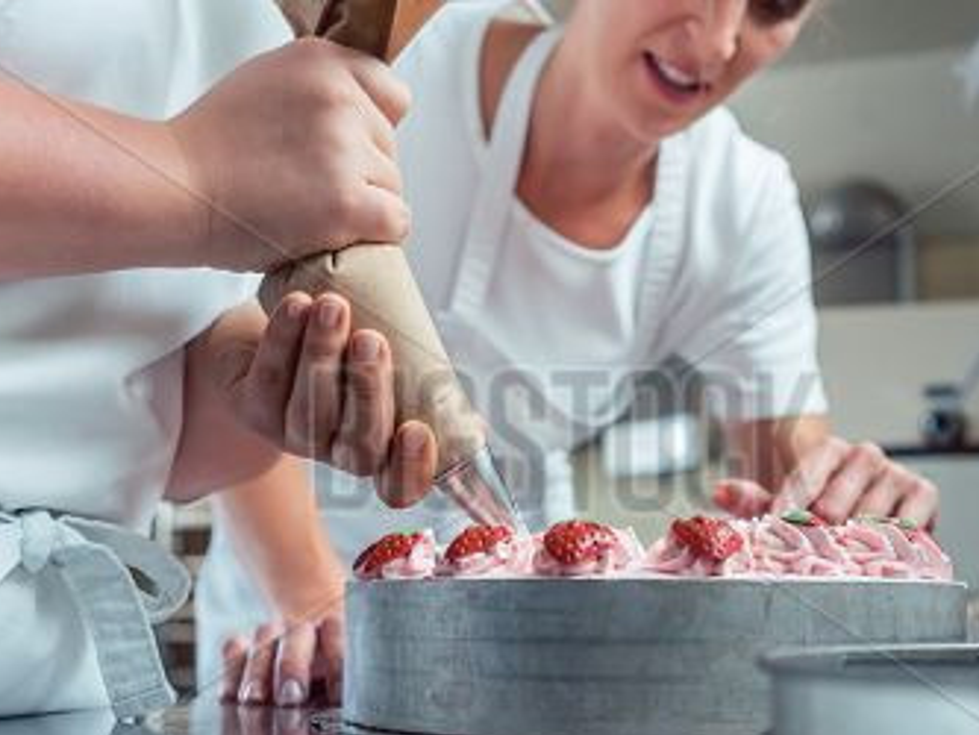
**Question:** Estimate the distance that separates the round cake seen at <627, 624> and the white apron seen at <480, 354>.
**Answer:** 13.4 inches

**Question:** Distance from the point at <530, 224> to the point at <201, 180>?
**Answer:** 14.8 inches

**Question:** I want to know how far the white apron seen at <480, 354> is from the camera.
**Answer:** 47.2 inches

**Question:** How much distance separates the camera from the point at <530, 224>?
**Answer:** 50.0 inches

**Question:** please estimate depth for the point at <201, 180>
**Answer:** 36.3 inches

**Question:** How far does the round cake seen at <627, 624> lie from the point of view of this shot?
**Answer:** 35.2 inches

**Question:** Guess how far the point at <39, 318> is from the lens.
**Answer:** 39.5 inches

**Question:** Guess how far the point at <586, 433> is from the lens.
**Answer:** 48.7 inches

